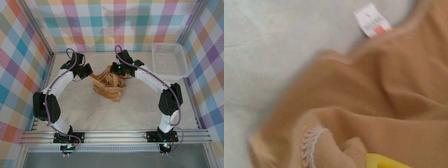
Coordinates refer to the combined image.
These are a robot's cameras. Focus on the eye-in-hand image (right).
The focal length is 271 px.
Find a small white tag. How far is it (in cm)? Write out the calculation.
Position in the image: (372, 20)
Opposite edges: (362, 7), (379, 32)
Span in the image = sqrt((379 - 362)**2 + (32 - 7)**2) = 30 px
Physical span ~ 3.1 cm
Depth = focal length * physical span / span in the image = 271 * 3.1 / 30 = 28.0 cm
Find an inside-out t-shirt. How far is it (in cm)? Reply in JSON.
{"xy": [442, 100], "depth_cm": 30.1}
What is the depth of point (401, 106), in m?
0.274
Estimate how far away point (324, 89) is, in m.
0.244
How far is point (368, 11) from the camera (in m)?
0.273
